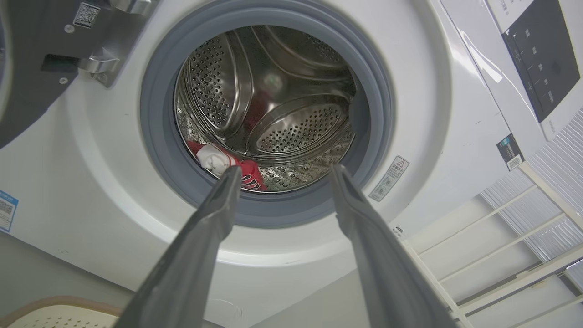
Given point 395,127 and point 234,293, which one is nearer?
point 395,127

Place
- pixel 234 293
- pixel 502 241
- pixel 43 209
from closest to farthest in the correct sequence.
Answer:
pixel 43 209 < pixel 234 293 < pixel 502 241

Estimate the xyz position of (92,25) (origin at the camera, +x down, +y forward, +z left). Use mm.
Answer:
(-122, 195, 180)

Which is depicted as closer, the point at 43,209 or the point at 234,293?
the point at 43,209

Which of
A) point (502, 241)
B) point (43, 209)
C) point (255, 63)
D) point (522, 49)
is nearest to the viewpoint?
point (522, 49)

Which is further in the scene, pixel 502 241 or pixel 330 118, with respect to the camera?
pixel 502 241

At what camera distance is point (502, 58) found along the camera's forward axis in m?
0.259

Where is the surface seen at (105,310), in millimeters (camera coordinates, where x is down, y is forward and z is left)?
(232, 327, 282)

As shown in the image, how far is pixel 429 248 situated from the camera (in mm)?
2289

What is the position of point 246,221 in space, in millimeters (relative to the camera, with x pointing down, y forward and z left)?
(110, 390, 76)

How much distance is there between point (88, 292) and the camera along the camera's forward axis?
43.1 centimetres

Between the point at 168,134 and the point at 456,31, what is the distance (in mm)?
393

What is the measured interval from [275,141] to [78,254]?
1.795 ft

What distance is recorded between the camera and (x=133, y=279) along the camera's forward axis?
0.445 m

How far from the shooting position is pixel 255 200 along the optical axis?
0.437 m

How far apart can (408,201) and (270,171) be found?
1.489 feet

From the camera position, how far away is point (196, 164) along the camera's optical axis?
424mm

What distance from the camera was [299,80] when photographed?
0.653 meters

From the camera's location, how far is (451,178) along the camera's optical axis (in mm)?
338

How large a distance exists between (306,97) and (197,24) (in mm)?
465

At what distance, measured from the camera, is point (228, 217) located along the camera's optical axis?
0.089m

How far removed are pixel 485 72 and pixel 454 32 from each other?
2.74 inches

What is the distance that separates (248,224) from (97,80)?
0.297 metres
